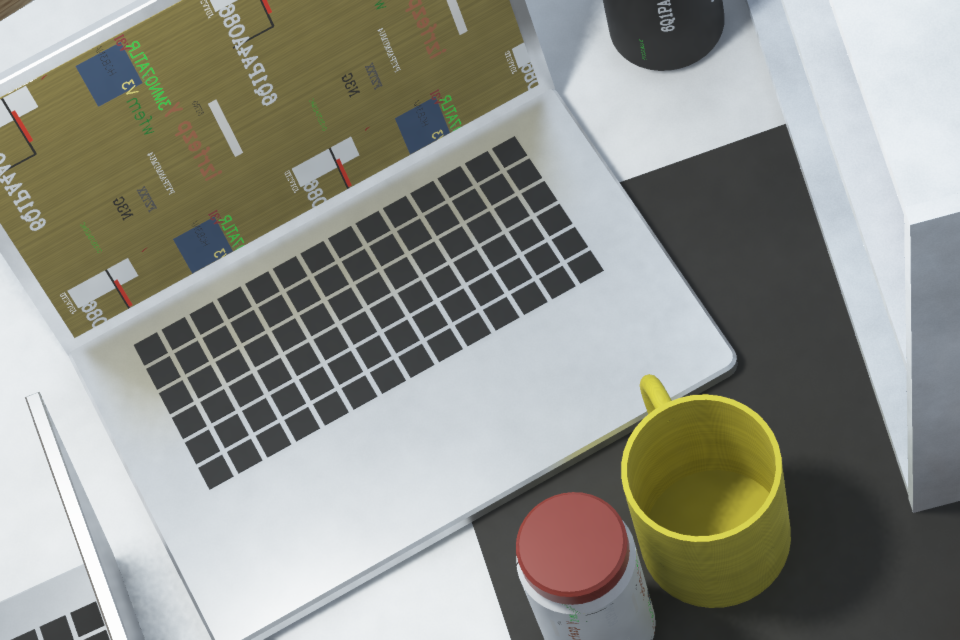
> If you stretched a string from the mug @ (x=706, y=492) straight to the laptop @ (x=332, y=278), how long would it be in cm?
26 cm
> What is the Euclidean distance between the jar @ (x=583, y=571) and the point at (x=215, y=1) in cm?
38 cm
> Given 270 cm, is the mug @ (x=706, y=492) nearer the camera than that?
yep
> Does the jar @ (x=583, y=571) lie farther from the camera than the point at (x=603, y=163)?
nope
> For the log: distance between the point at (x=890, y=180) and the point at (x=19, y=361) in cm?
55 cm
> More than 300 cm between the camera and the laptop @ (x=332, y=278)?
nope
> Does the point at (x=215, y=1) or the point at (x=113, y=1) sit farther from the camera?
the point at (x=113, y=1)
